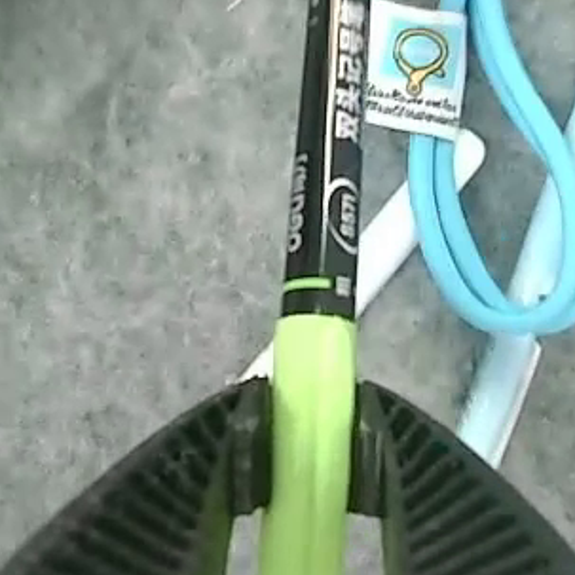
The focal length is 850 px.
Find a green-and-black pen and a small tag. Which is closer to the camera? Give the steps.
Green-and-black pen: at (329, 175), depth ≈ 13.7 cm
Small tag: at (418, 92), depth ≈ 19.3 cm
Compare the depths: 13.7 < 19.3
Closer to the camera: green-and-black pen
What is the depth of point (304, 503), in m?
0.124
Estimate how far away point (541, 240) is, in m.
0.212
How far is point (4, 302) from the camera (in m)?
0.202
